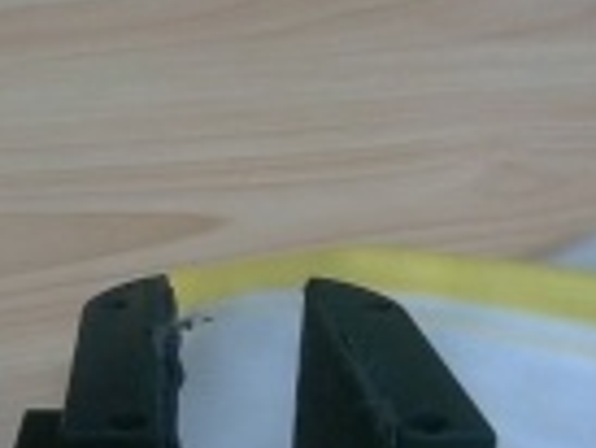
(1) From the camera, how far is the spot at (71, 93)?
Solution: about 22cm
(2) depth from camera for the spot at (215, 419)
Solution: about 17cm
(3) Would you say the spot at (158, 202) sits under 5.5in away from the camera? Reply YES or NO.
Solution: NO
